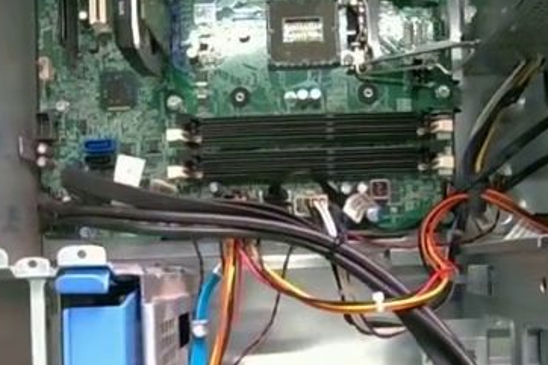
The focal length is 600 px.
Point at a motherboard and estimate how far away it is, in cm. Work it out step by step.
Location: (202, 70)
Edges: (38, 62), (448, 62)
Apparent size = 448 - 38 = 410 px
Physical size ≈ 23.8 cm
Depth = focal length * physical size / apparent size = 600 * 23.8 / 410 = 34.8 cm
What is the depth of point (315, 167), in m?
0.34
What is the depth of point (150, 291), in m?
0.23
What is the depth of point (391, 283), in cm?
27.5
